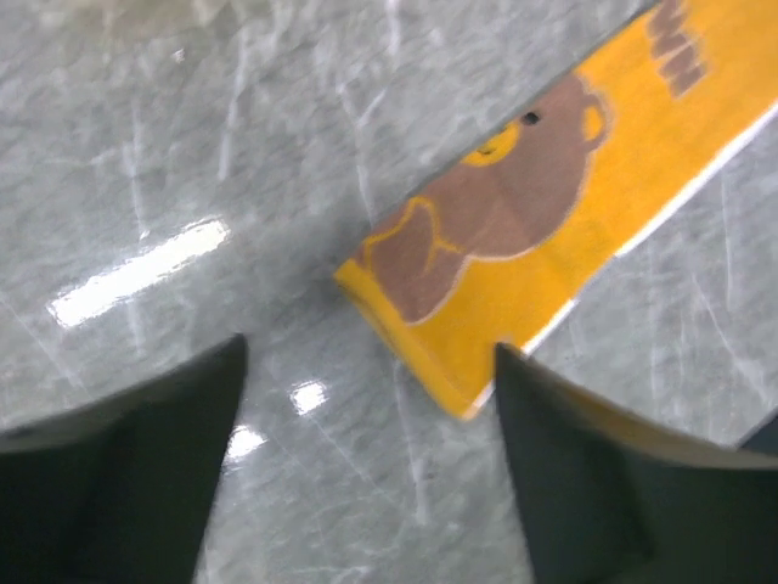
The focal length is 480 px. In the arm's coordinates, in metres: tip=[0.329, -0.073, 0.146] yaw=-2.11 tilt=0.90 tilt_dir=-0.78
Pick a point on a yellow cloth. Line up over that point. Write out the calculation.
Yellow cloth: at (492, 250)
Where the gripper would land: (312, 321)
Gap right in the picture ~ 0.112 m
Gap up in the picture ~ 0.044 m
Picture right, in the arm's axes = (cos(yaw), sin(yaw)) = (cos(-2.11), sin(-2.11)) = (-0.513, -0.858)
Picture up, in the arm's axes = (-sin(yaw), cos(yaw)) = (0.858, -0.513)
Move = gap right * picture right + gap up * picture up = 0.112 * (-0.513, -0.858) + 0.044 * (0.858, -0.513) = (-0.020, -0.119) m
Goal = tip + move = (0.329, -0.073) + (-0.020, -0.119) = (0.309, -0.192) m
Length of the move = sqrt((-0.020)**2 + (-0.119)**2) = 0.121 m
Lined up before moving (within 0.02 m)? 0.121 >= 0.02, so no
